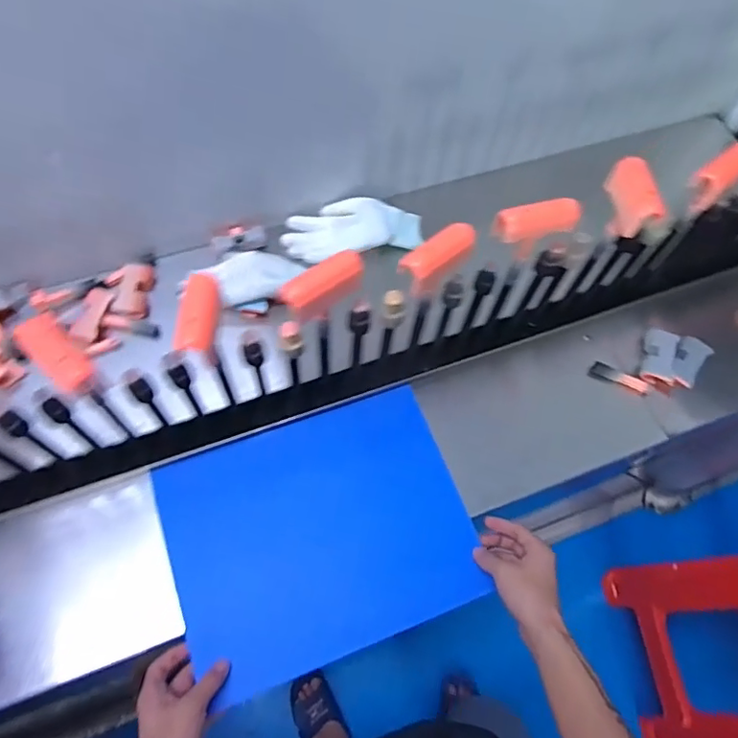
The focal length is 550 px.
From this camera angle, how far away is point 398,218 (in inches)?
32.61

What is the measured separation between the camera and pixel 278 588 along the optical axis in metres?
0.65

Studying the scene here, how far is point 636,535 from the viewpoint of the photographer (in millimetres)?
1621

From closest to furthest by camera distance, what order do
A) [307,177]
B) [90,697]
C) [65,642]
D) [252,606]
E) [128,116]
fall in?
[252,606], [128,116], [307,177], [90,697], [65,642]

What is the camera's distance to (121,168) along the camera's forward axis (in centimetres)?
73.4

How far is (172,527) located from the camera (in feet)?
2.05

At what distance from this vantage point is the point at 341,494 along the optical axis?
68.8 centimetres

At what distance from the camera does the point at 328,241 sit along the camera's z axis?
80.5 centimetres

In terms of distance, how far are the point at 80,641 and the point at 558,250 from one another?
140.0 cm

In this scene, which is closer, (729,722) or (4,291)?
(4,291)

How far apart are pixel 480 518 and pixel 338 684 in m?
0.83

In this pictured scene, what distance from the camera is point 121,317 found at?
0.75 m

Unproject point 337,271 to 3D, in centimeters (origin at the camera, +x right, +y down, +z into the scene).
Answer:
(-2.8, -8.8, 50.0)

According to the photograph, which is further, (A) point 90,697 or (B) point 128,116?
(A) point 90,697

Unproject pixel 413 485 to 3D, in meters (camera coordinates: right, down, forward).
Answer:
(0.056, 0.145, 0.691)

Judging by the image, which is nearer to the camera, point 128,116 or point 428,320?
point 428,320

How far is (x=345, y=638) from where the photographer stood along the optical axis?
25.51 inches

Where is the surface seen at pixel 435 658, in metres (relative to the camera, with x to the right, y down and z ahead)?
(0.160, 0.697, 1.331)

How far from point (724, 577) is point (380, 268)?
914 millimetres

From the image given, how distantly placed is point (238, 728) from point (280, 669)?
892 mm

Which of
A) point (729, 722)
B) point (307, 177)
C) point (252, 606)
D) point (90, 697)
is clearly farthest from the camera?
point (90, 697)

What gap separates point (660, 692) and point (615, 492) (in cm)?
45.9

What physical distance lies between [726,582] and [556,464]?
1.511ft
